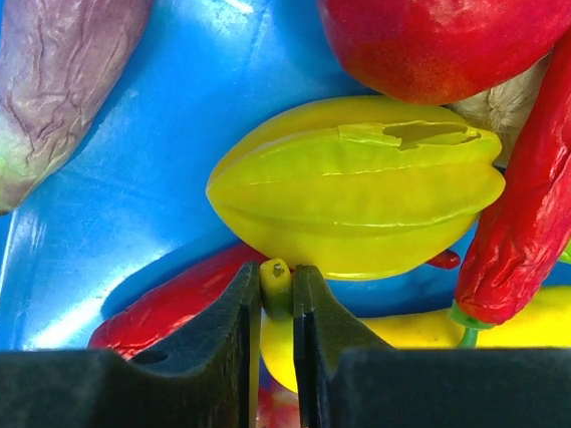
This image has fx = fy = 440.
### Give me the range from the camera to pixel (497,176).
5.5 inches

### Tell me how far it is between the purple eggplant at (54,65) and the red round fruit at (445,25).
4.0 inches

### Is the red chili at (555,155) further back in the scene than the red round fruit at (445,25)? (yes/no)
Yes

### The purple eggplant at (54,65): more than 10 inches from the lens or not? (yes/no)
No

### The starfruit at (354,200) and the yellow banana at (435,328): which is further from the camera?
The yellow banana

